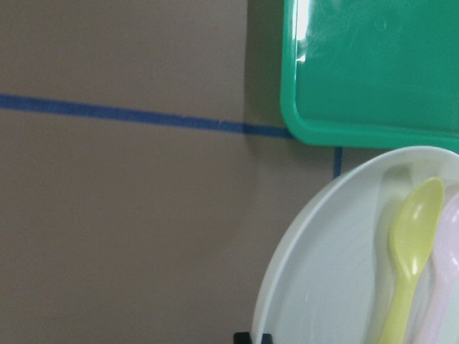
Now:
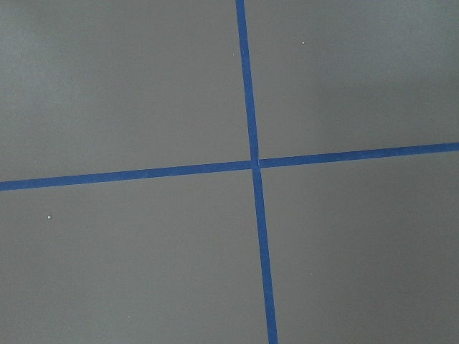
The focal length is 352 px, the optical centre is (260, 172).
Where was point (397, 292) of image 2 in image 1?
[77, 274]
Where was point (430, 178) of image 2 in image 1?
[152, 124]
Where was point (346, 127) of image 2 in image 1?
[29, 27]
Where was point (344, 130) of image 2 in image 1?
[25, 30]
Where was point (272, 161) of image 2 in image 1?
out of view
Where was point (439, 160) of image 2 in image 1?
[169, 103]
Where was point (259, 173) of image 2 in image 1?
out of view
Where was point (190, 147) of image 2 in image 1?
out of view
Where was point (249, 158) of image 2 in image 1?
out of view
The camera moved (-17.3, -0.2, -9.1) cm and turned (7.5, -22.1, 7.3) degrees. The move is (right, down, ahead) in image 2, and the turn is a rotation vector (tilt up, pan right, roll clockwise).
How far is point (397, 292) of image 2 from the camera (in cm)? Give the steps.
Match in image 1: (77, 274)
Lens distortion: small
Corrected for the turn = (77, 274) rotated by (-7.5, 22.1, -7.3) degrees = (238, 326)
Shift in x = 238 - 397 = -159 px
Pixels from centre = 238 - 260 = -22 px
Depth = (focal length * move right - pixels from centre * move ahead) / shift = (352 * (-17.3) - (-22) * (-9.1)) / (-159) = (-6089.6 - 200.2) / (-159) = -6289.8 / (-159) = 39.6 cm
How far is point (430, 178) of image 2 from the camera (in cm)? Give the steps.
Match in image 1: (152, 124)
Lens distortion: small
Corrected for the turn = (152, 124) rotated by (-7.5, 22.1, -7.3) degrees = (289, 177)
Shift in x = 289 - 430 = -141 px
Pixels from centre = 289 - 260 = 29 px
Depth = (focal length * move right - pixels from centre * move ahead) / shift = (352 * (-17.3) - 29 * (-9.1)) / (-141) = (-6089.6 - (-263.9)) / (-141) = -5825.7 / (-141) = 41.3 cm
